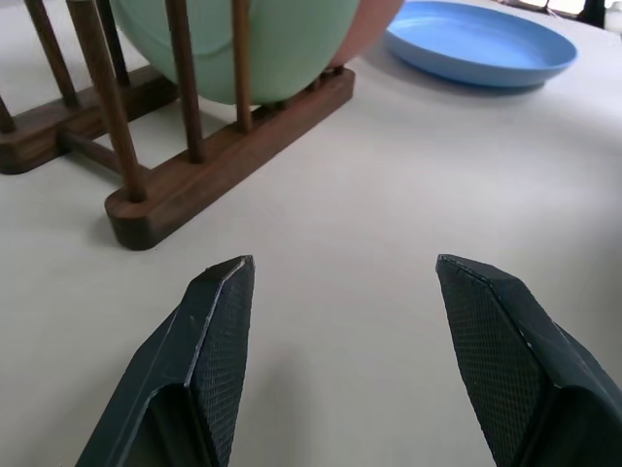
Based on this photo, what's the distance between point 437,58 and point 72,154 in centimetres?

28.4

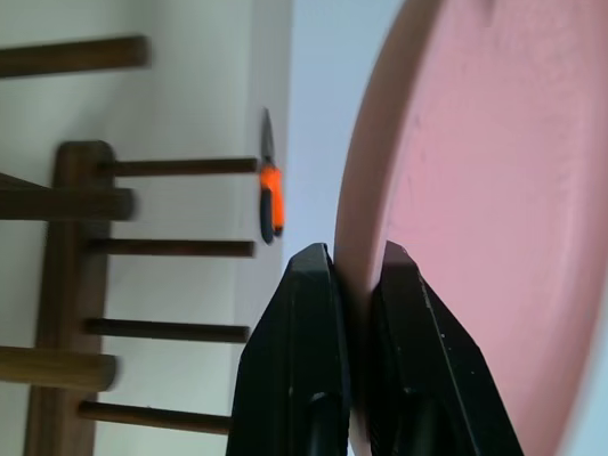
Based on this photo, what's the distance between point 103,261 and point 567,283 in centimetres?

22.6

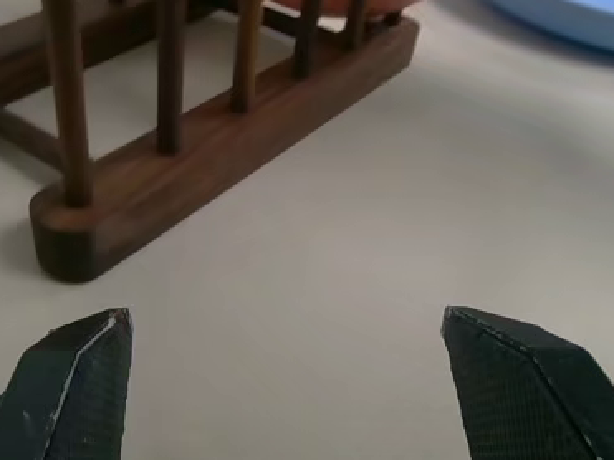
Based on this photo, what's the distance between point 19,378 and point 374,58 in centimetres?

24.0

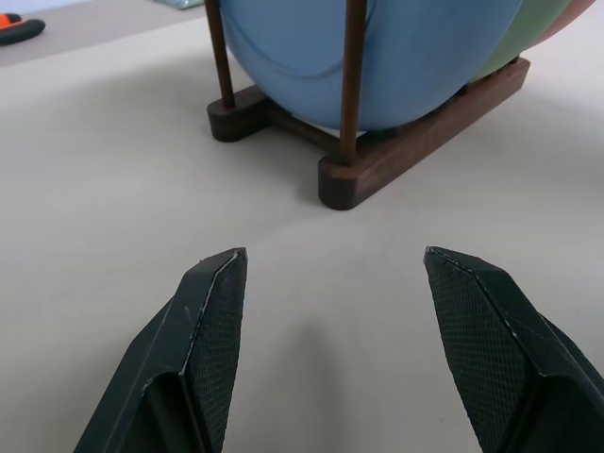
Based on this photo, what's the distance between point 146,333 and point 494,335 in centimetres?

6.3

